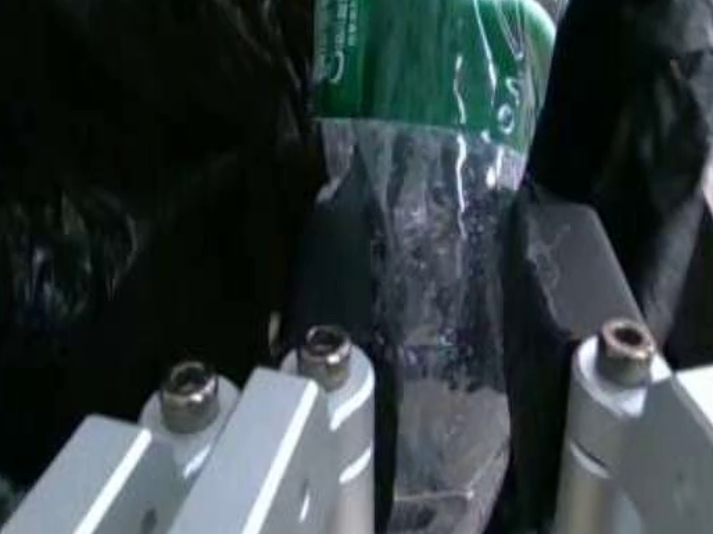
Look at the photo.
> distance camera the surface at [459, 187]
about 11.0 centimeters
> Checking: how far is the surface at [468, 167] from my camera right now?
about 11.0 centimeters
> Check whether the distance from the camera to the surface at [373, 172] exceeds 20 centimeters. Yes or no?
no
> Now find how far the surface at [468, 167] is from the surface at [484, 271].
about 1.3 centimeters
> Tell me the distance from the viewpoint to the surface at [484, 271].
about 11.2 centimeters
